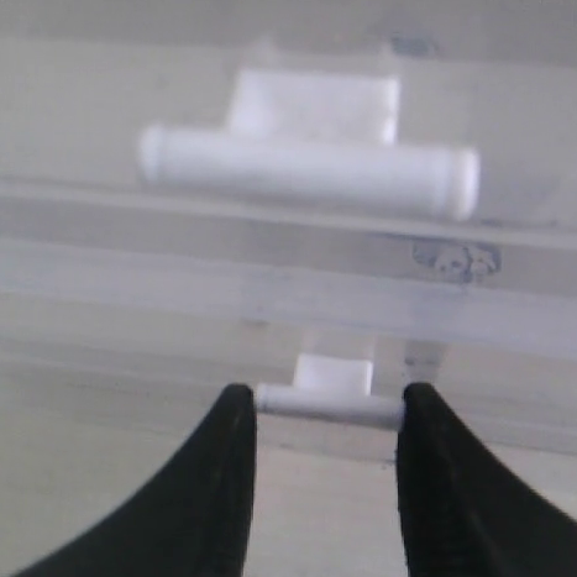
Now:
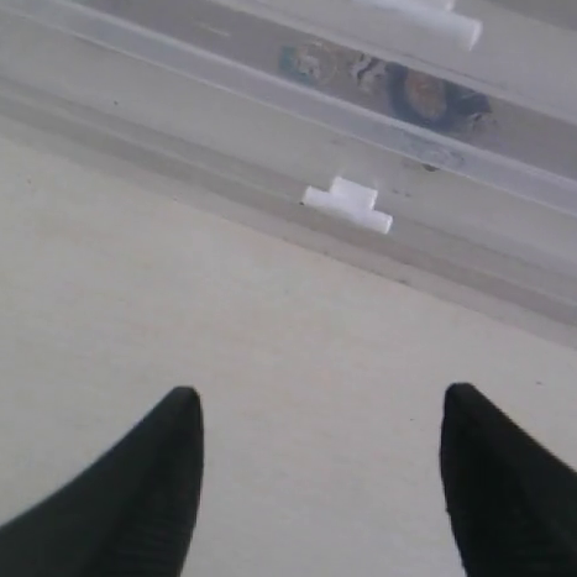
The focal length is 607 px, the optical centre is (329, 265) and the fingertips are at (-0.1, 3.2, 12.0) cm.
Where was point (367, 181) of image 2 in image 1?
[351, 352]
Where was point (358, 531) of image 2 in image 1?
out of view
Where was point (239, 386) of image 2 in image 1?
out of view
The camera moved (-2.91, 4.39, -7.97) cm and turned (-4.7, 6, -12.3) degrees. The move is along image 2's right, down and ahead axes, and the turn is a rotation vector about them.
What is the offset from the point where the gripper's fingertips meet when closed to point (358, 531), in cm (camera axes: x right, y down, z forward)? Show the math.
Match in image 1: out of view, so can't triangulate
Estimated depth ~ 18.9 cm
Right of the camera = (x - centre x) * depth / focal length = (358 - 329) * 18.9 / 607 = 0.9 cm
Down from the camera = (y - centre y) * depth / focal length = (531 - 265) * 18.9 / 607 = 8.3 cm
From the fingertips = (right, down, depth) - fingertips = (0.9, 8.3, 18.9) - (-0.1, 3.2, 12.0) = (1.0, 5.1, 6.9) cm
Would closing now pinch that exact spot? no
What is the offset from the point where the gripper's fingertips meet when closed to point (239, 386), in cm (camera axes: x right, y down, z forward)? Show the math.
Match in image 1: out of view, so can't triangulate
Estimated depth ~ 20.5 cm
Right of the camera = (x - centre x) * depth / focal length = (239 - 329) * 20.5 / 607 = -3.0 cm
Down from the camera = (y - centre y) * depth / focal length = (386 - 265) * 20.5 / 607 = 4.1 cm
From the fingertips = (right, down, depth) - fingertips = (-3.0, 4.1, 20.5) - (-0.1, 3.2, 12.0) = (-2.9, 0.9, 8.5) cm
Would closing now pinch that exact spot? no
